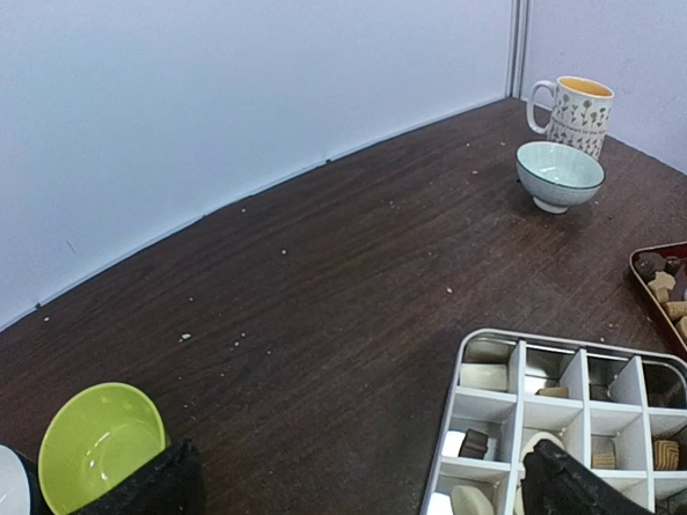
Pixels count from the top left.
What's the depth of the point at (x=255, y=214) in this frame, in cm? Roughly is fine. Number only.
48
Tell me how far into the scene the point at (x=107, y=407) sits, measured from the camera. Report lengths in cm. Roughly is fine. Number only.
25
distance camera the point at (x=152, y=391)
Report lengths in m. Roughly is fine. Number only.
0.30
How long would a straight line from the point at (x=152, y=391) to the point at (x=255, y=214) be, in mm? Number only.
254
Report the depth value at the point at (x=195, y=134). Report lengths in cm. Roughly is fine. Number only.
46
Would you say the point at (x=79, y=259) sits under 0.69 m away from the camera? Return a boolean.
True
